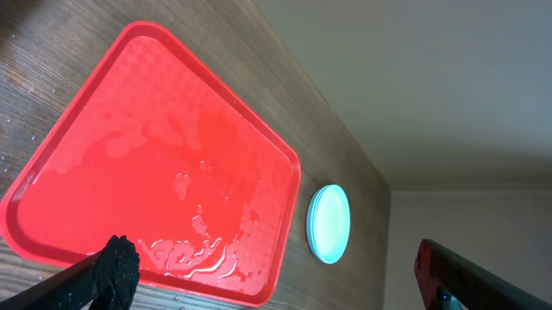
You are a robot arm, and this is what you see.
remaining gripper advance to the red tray near column 161, row 167: 0.25 metres
the red tray near column 161, row 167 left/right from fingers: left by 0.15 metres
